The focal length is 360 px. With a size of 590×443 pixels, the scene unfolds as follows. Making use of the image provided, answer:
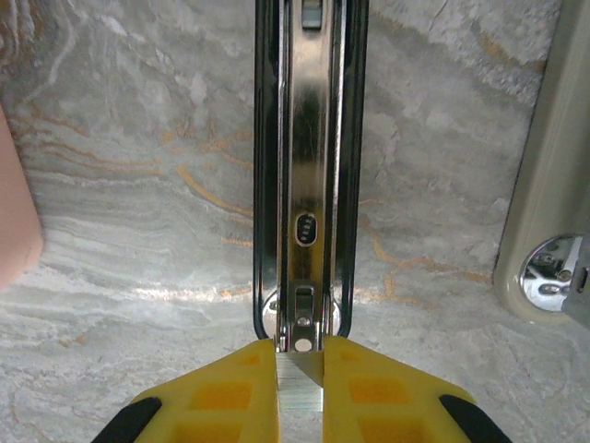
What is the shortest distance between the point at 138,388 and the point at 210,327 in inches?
1.84

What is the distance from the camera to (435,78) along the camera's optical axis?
113mm

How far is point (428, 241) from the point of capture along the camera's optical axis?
0.13 m

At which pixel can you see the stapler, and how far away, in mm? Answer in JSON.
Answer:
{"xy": [302, 166], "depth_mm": 90}

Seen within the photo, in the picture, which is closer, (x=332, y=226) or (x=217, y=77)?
(x=332, y=226)

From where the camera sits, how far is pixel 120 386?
0.15 meters

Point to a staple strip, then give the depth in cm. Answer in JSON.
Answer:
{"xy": [297, 381], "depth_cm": 9.5}

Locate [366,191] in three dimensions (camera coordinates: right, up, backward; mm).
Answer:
(24, 11, -124)

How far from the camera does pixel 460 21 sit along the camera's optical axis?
108 millimetres

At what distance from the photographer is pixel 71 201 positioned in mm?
131

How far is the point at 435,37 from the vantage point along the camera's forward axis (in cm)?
10.9

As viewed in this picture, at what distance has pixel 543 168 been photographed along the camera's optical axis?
0.369 feet

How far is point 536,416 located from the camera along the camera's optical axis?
14.9 centimetres

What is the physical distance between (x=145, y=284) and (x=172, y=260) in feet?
0.05

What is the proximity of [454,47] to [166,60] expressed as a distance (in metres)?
0.09

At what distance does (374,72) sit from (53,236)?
130mm

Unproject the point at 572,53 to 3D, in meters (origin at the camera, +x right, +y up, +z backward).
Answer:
(0.080, 0.048, -0.103)

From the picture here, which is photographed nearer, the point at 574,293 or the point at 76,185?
the point at 574,293

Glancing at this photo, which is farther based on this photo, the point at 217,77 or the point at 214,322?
the point at 214,322
